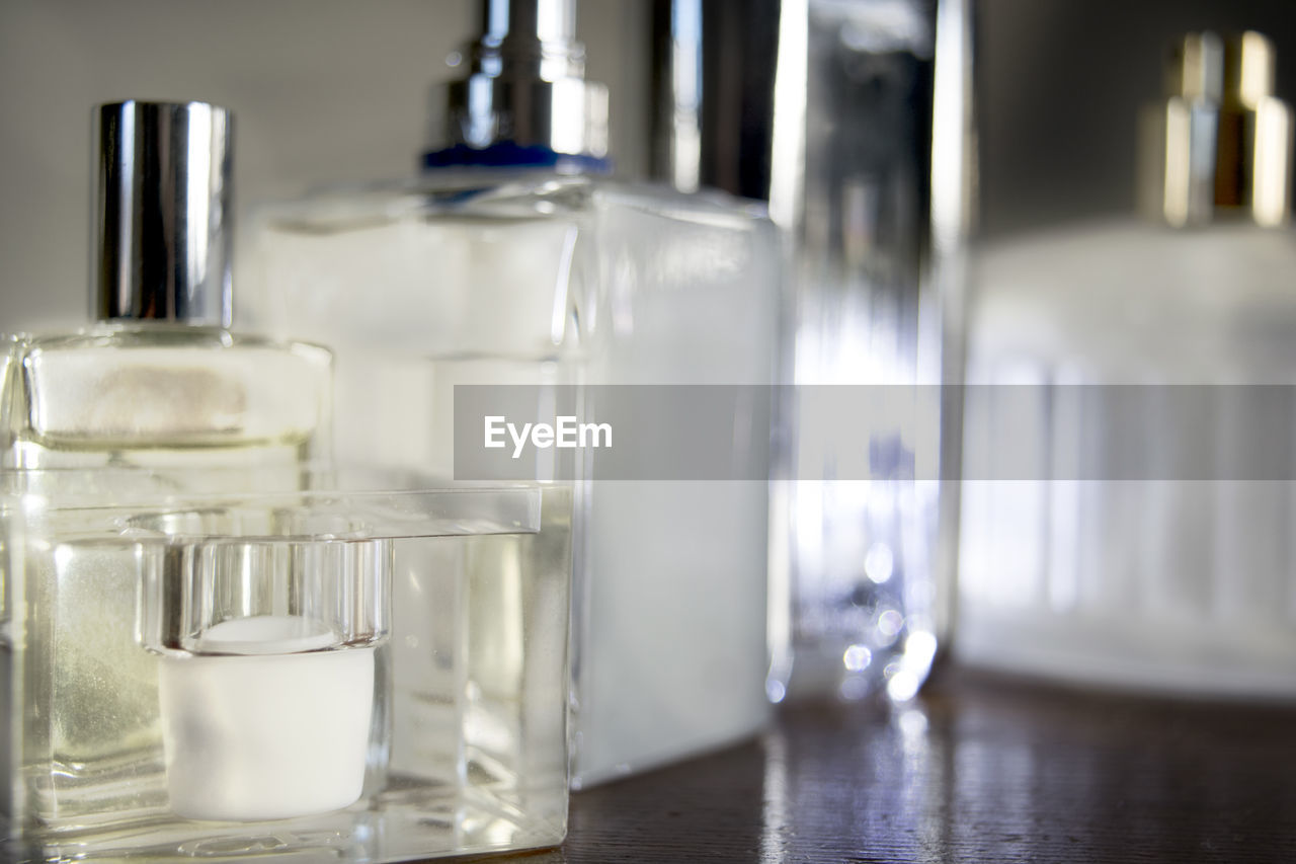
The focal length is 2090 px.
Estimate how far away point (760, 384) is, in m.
0.30
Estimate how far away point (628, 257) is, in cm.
27.8
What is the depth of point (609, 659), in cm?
27.5
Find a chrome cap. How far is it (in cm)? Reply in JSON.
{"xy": [165, 212], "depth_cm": 25.9}
